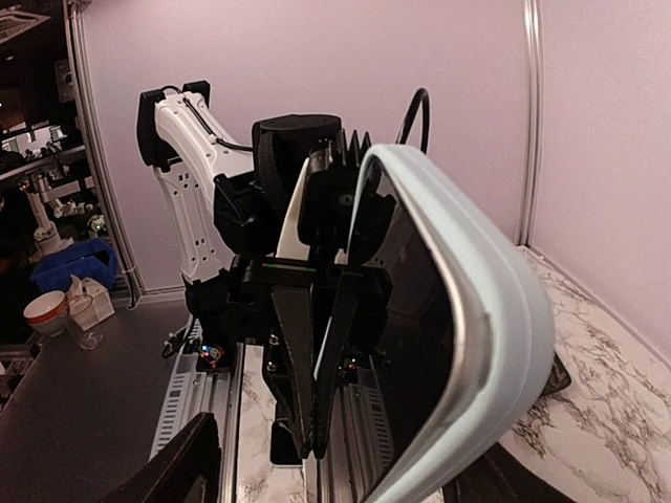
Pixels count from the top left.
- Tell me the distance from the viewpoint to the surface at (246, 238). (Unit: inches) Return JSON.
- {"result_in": 11.5}
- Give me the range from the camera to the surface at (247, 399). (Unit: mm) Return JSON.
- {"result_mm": 508}
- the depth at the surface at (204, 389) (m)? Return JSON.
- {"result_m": 0.531}
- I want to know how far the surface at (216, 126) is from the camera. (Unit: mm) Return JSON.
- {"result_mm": 370}
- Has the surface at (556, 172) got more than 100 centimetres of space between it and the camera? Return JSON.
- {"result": false}
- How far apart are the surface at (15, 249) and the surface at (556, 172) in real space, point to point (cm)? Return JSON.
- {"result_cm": 387.4}
